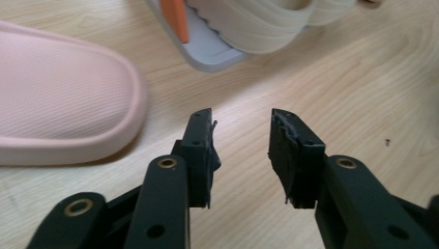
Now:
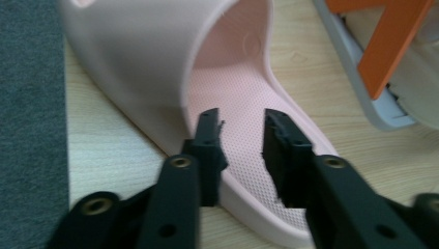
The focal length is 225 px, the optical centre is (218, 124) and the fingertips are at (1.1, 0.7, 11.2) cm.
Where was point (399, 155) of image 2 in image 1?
[231, 92]
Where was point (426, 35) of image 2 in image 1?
out of view
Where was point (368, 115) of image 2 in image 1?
[188, 61]
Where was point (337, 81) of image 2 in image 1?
[146, 34]
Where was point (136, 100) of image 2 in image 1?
out of view
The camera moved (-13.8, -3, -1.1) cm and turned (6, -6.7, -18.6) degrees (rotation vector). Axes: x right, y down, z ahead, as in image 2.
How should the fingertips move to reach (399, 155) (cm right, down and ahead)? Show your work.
In image 1: (231, 92)
Lens distortion: small
Corrected for the turn = (231, 92) rotated by (-6, 6.7, 18.6) degrees = (263, 125)
Shift in x = 263 - 399 = -136 px
Pixels from centre = 263 - 218 = 45 px
Depth = (focal length * move right - pixels from centre * move ahead) / shift = (225 * (-13.8) - 45 * (-1.1)) / (-136) = (-3105 - (-49.5)) / (-136) = -3055.5 / (-136) = 22.5 cm
Right of the camera ~ 18.3 cm
Down from the camera ~ 3.1 cm
Offset = (right, down, depth) - fingertips = (18.3, 3.1, 22.5) - (1.1, 0.7, 11.2) = (17.2, 2.4, 11.3) cm
Would the fingertips close on that exact spot? no
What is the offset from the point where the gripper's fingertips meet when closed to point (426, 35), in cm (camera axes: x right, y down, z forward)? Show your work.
In image 1: out of view, so can't triangulate
Depth by eye ~ 19.2 cm
Right of the camera ~ 17.9 cm
Down from the camera ~ -7.6 cm
Offset = (right, down, depth) - fingertips = (17.9, -7.6, 19.2) - (1.1, 0.7, 11.2) = (16.8, -8.3, 8.0) cm
Would the fingertips close on that exact spot? no
